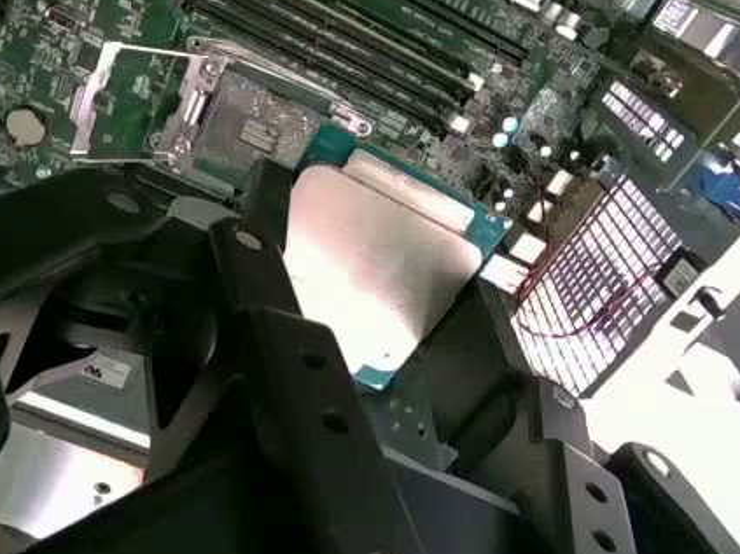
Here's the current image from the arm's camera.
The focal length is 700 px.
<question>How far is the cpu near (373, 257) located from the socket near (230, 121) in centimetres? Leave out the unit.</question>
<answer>24</answer>
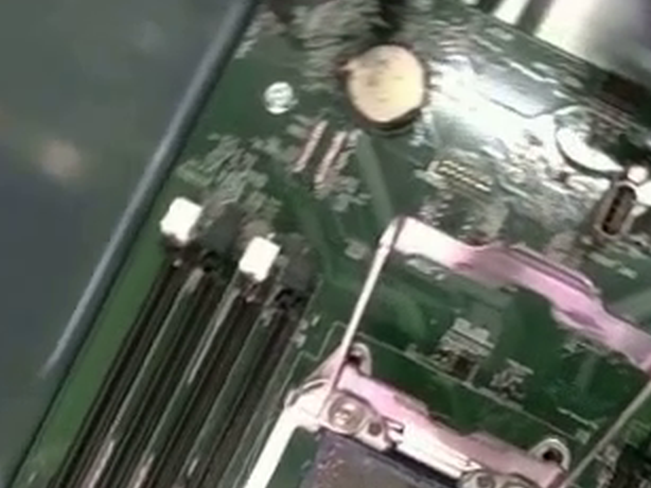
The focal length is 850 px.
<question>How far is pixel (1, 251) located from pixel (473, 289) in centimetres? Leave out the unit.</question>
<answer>11</answer>
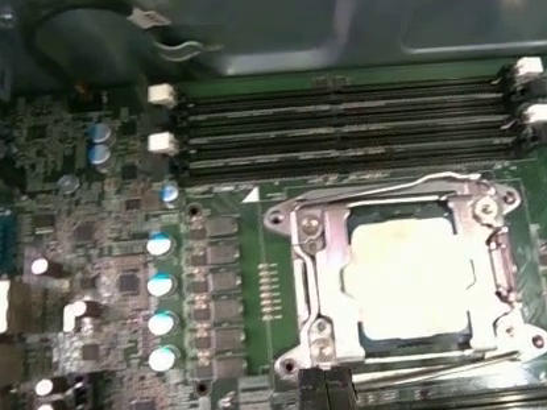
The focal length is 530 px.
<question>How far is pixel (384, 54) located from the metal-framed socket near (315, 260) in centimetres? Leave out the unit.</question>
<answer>9</answer>
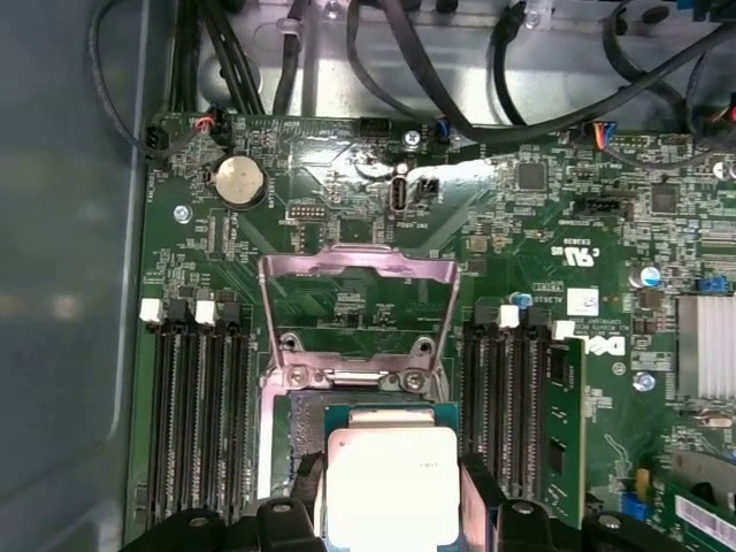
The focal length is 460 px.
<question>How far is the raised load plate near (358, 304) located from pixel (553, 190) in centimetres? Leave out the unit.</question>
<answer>10</answer>
